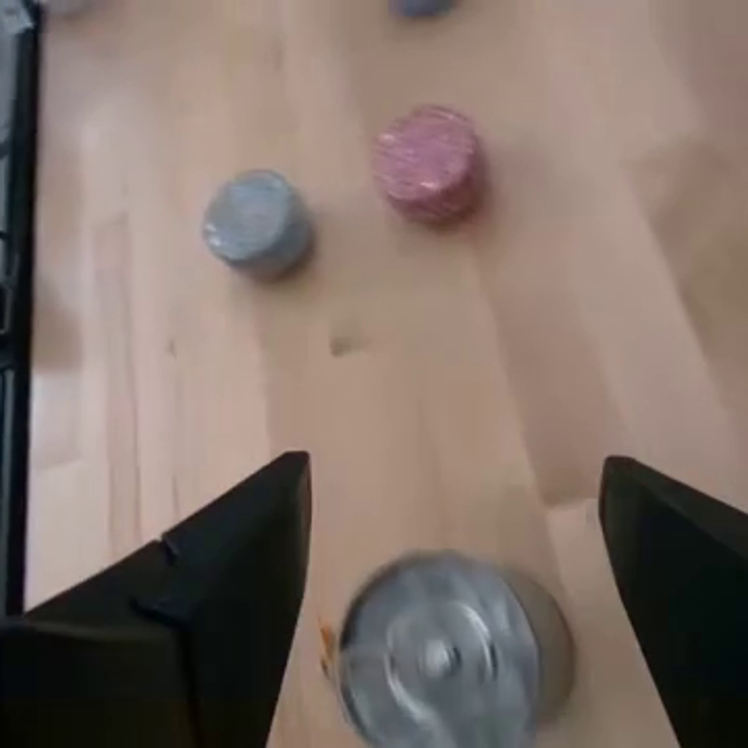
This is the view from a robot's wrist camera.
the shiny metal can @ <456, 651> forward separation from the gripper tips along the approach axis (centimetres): 8.8
